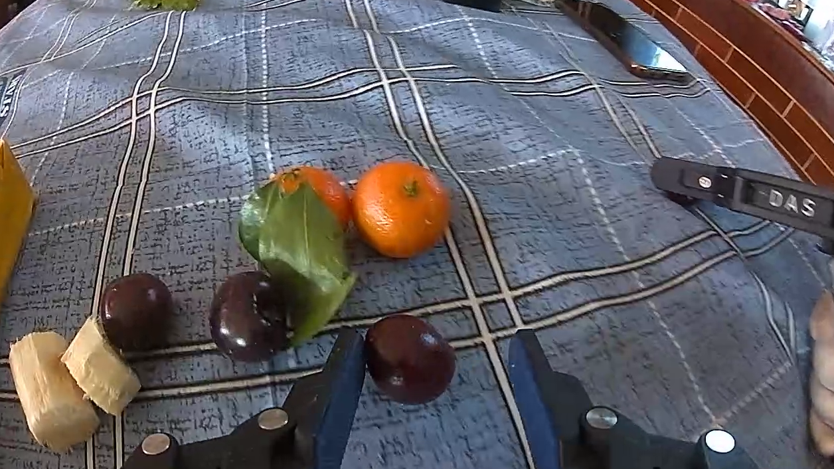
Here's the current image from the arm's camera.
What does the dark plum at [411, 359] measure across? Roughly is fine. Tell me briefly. For the dark plum at [411, 359], the width is 3 cm.
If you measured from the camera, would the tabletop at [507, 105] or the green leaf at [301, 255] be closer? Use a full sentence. Of the green leaf at [301, 255] and the tabletop at [507, 105], the one nearer the lens is the green leaf.
